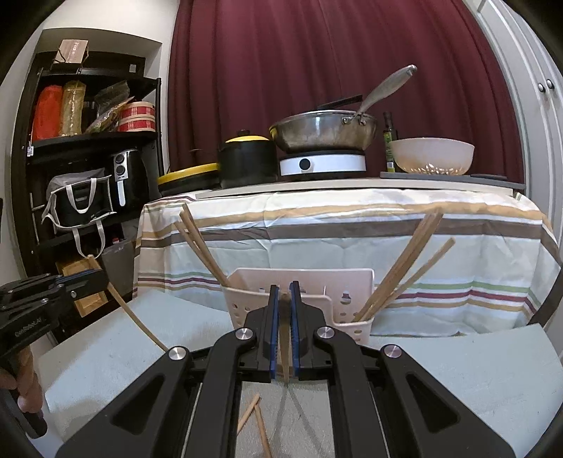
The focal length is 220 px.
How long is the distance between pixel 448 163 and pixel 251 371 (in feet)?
1.64

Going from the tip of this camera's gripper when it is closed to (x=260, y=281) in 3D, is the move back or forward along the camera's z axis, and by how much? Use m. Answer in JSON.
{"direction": "forward", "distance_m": 0.171}

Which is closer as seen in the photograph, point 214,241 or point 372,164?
point 214,241

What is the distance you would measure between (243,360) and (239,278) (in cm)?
23.6

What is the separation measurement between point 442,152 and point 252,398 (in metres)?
0.55

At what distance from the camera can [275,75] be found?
83.7 centimetres

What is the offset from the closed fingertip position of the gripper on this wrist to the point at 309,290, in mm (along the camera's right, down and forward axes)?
(33, 36, 157)

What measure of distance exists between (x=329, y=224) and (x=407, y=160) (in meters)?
0.25

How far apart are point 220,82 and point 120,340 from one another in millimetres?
1230

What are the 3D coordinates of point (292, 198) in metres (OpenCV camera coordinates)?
(0.018, -0.084, 0.462)

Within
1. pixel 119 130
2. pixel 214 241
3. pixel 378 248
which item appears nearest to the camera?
pixel 378 248

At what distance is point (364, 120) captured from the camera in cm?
44.3

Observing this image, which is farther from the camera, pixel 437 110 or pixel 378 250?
pixel 437 110

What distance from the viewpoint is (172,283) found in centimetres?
63.2

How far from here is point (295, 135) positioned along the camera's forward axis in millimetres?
502

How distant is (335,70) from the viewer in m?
0.71

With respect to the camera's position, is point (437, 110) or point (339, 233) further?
point (437, 110)

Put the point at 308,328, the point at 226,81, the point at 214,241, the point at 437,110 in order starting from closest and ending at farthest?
1. the point at 308,328
2. the point at 214,241
3. the point at 437,110
4. the point at 226,81

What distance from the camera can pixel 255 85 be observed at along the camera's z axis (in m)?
0.89

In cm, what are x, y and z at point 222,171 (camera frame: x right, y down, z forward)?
(-20.7, -22.5, 68.8)

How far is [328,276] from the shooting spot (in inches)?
10.87

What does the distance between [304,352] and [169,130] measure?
52.69 inches

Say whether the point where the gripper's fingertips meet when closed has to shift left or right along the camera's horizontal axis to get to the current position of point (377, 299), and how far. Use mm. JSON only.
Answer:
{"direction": "right", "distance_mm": 99}

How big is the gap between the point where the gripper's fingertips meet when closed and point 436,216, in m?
0.15

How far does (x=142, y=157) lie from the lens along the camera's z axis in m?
0.96

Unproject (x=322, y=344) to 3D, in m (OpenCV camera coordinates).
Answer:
(0.014, 0.040, 0.072)

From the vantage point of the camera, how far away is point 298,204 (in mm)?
441
